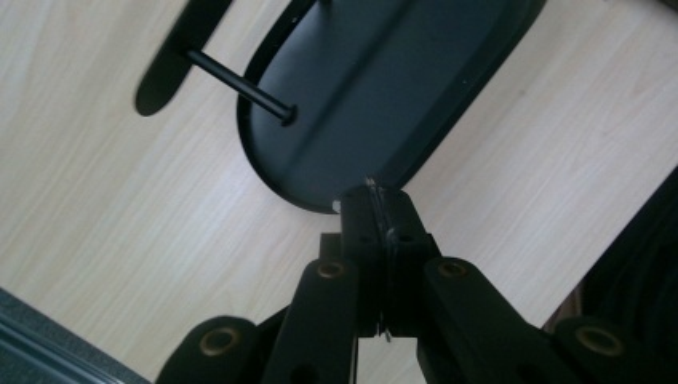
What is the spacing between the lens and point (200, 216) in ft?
0.982

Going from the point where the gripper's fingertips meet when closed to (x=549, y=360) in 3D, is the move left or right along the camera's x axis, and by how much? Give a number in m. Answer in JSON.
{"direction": "right", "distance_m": 0.019}

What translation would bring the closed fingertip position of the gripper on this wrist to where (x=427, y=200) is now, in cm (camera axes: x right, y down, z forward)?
(6.8, 0.2, 18.9)

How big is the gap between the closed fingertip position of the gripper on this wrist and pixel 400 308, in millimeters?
37

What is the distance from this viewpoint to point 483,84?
0.289 metres

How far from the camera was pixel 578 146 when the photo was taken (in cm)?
29.8

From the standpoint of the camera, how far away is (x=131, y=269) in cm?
30.4

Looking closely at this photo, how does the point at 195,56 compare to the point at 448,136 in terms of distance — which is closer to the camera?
the point at 195,56

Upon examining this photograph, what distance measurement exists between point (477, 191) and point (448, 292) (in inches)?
10.11

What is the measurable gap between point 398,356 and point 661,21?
0.363 metres

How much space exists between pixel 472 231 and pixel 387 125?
0.392 ft

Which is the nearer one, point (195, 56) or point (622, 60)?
point (195, 56)

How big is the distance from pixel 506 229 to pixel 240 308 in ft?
0.809

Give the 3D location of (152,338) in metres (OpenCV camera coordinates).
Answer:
(-0.168, 0.134, 0.312)

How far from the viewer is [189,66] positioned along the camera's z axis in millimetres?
121

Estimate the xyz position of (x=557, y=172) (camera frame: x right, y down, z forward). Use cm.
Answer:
(19.2, -1.7, 30.0)

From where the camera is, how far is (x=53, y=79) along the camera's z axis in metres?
0.283

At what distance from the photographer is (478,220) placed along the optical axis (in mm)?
304

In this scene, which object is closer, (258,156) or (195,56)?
(195,56)

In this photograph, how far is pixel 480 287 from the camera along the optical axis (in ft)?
0.219

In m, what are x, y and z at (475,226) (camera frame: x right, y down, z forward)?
(0.122, 0.031, 0.305)

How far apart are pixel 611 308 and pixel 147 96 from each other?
457 mm

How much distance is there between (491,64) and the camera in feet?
0.940

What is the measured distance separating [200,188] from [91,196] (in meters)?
0.094

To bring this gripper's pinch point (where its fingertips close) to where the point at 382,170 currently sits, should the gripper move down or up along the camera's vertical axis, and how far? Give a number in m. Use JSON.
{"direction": "up", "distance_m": 0.025}
